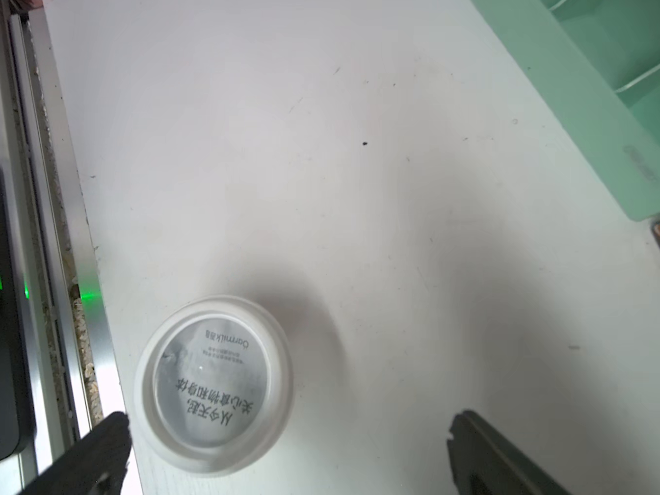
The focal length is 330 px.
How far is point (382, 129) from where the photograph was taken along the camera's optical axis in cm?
27.6

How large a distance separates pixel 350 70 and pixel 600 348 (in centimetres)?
26.5

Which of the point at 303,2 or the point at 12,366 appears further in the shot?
the point at 303,2

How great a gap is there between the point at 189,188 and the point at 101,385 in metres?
0.137

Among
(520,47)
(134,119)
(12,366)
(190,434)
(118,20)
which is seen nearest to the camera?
(190,434)

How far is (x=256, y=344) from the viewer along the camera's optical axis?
141mm

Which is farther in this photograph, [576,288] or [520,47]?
[520,47]

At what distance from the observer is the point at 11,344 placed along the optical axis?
0.594ft

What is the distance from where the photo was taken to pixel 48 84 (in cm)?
24.6

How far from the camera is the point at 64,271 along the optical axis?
21.3 cm

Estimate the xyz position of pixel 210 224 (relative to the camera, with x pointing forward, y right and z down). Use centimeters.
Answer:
(23.2, -8.8, -1.6)

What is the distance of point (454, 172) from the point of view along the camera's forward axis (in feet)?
0.896

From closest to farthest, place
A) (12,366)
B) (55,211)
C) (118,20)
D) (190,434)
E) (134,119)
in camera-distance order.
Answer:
(190,434) < (12,366) < (55,211) < (134,119) < (118,20)

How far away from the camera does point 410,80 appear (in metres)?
0.294

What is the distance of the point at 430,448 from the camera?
0.702 feet

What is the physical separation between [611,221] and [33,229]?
1.418ft

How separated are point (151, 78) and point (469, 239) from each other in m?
0.283

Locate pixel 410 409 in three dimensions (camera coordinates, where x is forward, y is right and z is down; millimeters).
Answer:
(218, 49, 95)

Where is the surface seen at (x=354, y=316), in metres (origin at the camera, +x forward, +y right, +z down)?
(0.229, 0.015, 0.043)

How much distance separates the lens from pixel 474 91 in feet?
0.984

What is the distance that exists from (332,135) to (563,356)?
0.708 ft

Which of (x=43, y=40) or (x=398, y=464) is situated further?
(x=43, y=40)

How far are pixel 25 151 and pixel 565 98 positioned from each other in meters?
0.436
